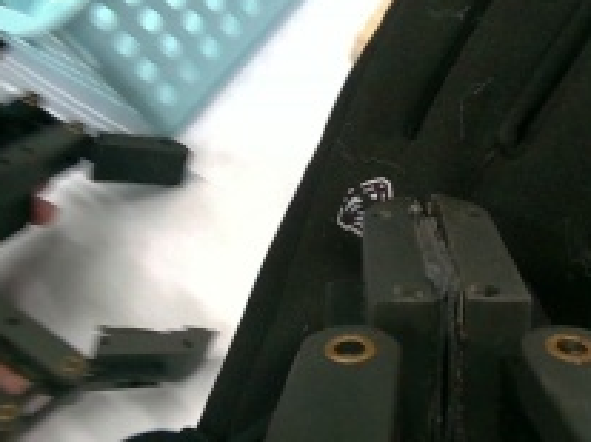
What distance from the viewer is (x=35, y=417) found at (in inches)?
7.82

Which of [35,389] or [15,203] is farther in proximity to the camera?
[15,203]

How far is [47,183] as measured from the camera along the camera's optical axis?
259mm

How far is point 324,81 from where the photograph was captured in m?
0.289

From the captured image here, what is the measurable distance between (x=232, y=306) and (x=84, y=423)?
72 mm

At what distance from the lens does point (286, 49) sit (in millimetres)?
310

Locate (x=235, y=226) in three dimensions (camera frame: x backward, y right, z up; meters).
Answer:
(-0.267, -0.024, -0.002)

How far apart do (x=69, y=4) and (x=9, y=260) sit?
13.2 centimetres

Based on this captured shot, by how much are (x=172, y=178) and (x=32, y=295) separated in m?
0.083

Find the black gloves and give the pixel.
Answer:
[561,115]

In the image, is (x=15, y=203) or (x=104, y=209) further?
(x=104, y=209)

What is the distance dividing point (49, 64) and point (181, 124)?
81 mm

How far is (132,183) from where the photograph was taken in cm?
30.6

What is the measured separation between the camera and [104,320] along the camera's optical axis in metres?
0.271

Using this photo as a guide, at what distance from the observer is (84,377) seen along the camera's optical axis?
0.206m

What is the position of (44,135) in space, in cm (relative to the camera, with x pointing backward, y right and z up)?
(-26.0, -9.9, 3.4)

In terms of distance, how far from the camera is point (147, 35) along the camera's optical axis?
271mm

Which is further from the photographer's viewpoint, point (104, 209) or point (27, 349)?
point (104, 209)
